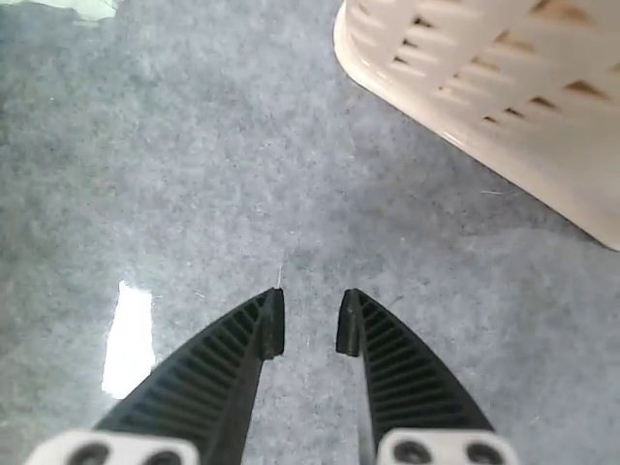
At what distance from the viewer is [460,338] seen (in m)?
0.17

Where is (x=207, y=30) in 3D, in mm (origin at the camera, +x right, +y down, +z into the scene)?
(-41, -74, 160)

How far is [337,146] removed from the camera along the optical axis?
163mm

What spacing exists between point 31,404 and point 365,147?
16.9cm

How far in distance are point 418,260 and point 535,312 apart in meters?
0.05

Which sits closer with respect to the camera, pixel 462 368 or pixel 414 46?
pixel 414 46

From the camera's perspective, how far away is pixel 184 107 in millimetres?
163

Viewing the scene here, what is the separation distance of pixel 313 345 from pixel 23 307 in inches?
4.54

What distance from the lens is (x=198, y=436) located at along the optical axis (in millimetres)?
76

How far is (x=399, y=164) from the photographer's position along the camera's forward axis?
163mm

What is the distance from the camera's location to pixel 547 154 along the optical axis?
122 millimetres

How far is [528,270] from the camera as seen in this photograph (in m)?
0.17

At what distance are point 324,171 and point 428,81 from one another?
5.3 centimetres

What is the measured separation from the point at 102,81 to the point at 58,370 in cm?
11.4

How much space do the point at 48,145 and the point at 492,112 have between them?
0.513 ft

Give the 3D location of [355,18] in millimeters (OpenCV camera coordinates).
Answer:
(9, -57, 117)

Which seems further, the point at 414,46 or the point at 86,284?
the point at 86,284

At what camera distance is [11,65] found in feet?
0.54

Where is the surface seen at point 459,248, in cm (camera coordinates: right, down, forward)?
(5.3, 0.6, 16.5)

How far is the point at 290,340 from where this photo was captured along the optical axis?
171 millimetres

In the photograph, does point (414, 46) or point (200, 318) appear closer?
point (414, 46)
